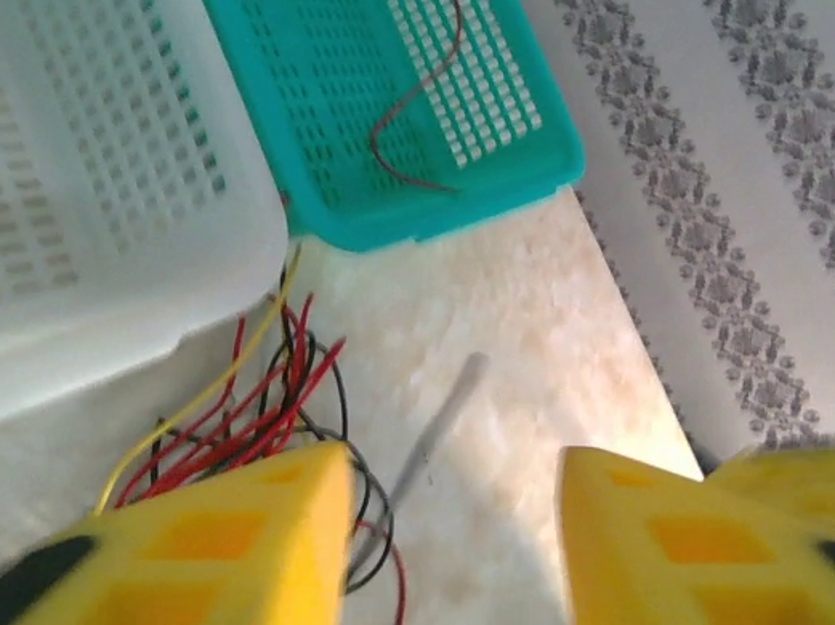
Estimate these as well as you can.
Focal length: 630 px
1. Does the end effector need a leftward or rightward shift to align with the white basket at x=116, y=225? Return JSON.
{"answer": "left"}
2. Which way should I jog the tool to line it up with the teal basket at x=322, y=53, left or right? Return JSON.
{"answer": "left"}
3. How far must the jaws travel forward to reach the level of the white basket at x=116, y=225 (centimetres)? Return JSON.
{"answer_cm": 19.5}
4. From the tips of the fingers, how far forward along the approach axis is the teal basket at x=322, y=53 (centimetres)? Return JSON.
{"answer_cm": 39.6}
